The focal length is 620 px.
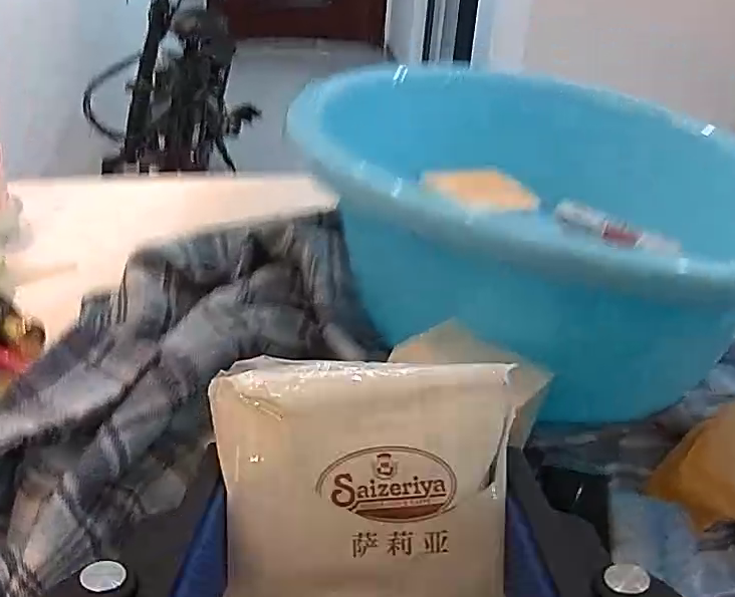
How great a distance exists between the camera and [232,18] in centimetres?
365.2

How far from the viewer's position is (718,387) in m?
0.322

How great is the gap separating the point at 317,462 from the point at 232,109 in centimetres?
284.5

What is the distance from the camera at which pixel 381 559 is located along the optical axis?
0.099 metres

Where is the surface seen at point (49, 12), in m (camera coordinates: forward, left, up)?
(1.344, 0.834, 0.757)

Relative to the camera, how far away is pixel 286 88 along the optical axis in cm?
306.6

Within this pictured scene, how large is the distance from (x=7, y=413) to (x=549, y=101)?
397mm

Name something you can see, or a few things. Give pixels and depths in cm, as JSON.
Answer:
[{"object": "beige Saizeriya packet", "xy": [372, 535], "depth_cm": 10.0}]

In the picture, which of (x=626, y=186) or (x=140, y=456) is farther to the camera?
(x=626, y=186)

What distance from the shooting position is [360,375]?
106 mm

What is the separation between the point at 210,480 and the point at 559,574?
0.059 metres

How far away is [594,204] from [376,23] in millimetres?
3774

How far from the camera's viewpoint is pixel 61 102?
1.518 meters

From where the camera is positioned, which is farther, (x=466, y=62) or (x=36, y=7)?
(x=466, y=62)

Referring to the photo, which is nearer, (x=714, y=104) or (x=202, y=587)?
(x=202, y=587)

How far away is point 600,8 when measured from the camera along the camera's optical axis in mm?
1377

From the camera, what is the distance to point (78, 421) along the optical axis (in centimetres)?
22.0

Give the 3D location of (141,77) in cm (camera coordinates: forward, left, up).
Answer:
(123.2, 49.6, 48.7)
